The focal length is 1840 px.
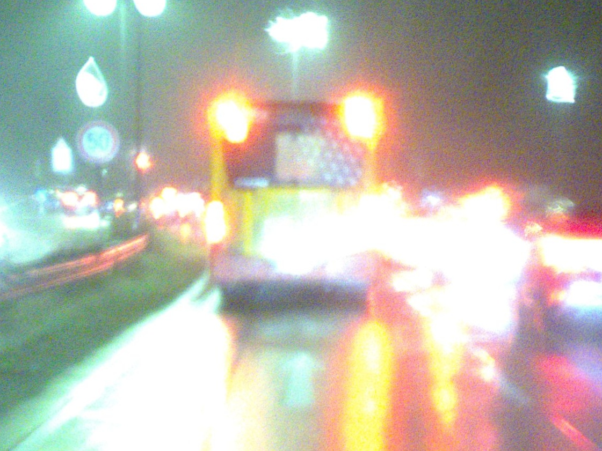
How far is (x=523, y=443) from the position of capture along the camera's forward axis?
12287 mm

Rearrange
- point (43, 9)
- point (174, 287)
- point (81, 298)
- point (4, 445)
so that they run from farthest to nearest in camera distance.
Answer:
point (174, 287) > point (81, 298) > point (43, 9) > point (4, 445)

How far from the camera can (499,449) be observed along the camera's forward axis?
39.4 feet

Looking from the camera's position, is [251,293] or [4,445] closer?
[4,445]

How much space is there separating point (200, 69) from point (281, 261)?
23.9ft

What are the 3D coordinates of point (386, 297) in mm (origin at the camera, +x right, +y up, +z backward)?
(1384, -1151, -29668)

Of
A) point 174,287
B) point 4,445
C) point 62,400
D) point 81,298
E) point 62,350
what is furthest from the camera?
point 174,287

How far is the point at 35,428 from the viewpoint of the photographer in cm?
1286

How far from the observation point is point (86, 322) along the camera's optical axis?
23.2m

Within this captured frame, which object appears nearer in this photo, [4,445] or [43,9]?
[4,445]

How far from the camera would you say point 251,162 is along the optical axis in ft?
88.7

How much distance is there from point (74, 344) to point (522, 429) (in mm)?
7975

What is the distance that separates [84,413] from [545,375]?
5.32 m

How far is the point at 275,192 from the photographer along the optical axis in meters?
27.1

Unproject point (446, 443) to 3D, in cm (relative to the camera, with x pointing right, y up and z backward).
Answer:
(98, -145, -1233)

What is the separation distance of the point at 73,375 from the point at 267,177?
10631 mm

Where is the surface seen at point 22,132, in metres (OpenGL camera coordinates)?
(-2.67, 0.88, -17.75)

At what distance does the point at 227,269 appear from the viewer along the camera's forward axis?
2706cm

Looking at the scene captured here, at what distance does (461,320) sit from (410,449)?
873 inches

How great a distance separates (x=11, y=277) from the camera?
19.8 meters

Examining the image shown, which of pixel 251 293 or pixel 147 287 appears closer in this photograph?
pixel 251 293

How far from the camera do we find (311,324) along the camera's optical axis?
27073mm

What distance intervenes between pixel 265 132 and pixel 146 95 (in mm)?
6702
